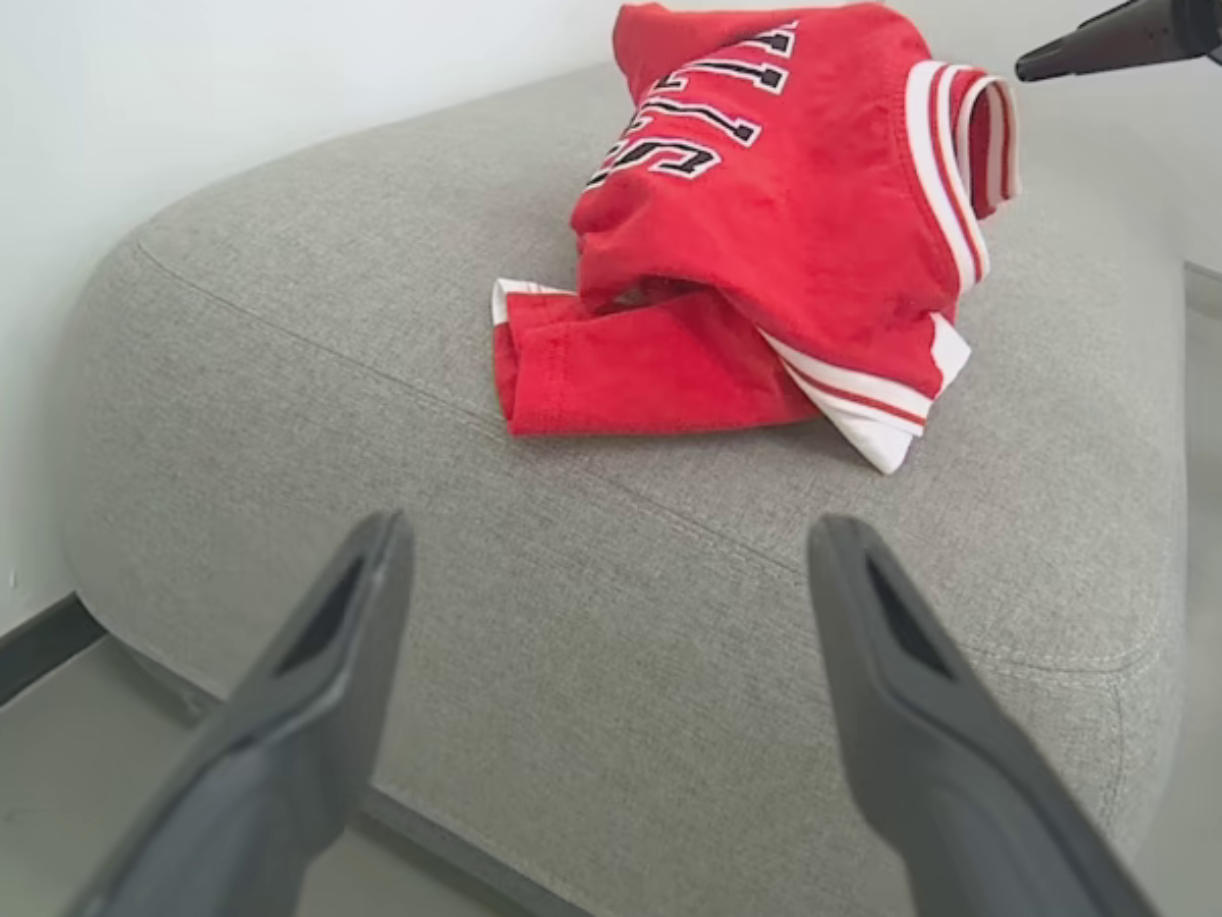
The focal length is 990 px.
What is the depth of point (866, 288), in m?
0.380
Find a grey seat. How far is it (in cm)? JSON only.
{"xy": [609, 765], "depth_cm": 42.1}
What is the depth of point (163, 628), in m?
0.502
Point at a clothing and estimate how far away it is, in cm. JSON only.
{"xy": [799, 184], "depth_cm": 40.1}
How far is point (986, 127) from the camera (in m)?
0.402
